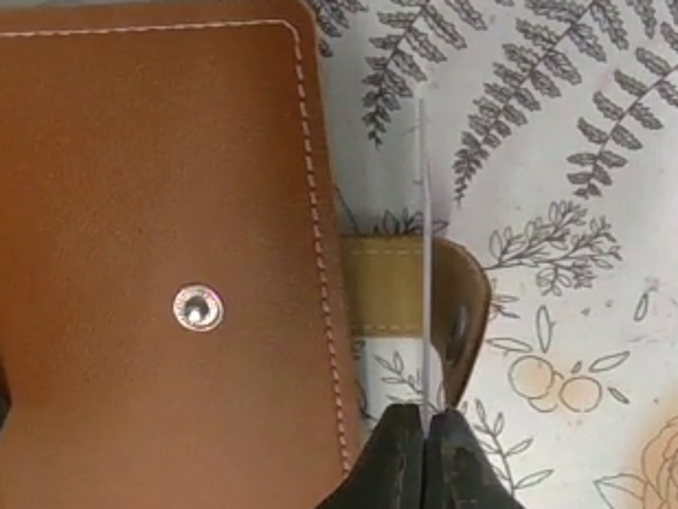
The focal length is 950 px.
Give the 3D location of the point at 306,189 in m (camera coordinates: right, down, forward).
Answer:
(-0.005, -0.011, 0.163)

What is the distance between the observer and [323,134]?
0.160 metres

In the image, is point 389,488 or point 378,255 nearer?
point 389,488

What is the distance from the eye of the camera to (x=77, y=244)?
0.169m

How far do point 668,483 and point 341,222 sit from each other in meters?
0.087

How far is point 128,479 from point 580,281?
0.095m

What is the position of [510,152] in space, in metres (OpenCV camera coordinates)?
(0.031, -0.018, 0.169)

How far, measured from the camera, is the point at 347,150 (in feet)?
0.569

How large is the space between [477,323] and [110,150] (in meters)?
0.071

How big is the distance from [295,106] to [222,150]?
1.4 centimetres

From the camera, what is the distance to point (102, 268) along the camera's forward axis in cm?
17.0

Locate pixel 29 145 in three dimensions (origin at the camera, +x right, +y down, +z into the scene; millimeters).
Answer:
(-50, -18, 163)

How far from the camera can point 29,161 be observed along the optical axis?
6.47 inches

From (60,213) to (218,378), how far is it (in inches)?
1.57

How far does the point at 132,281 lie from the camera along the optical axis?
0.170m

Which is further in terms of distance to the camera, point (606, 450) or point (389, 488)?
point (606, 450)

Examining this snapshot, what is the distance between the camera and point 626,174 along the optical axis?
0.168 meters

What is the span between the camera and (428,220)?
173mm

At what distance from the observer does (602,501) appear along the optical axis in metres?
0.193

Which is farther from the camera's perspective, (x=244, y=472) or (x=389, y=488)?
(x=244, y=472)

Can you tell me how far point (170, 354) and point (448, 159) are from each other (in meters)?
0.062
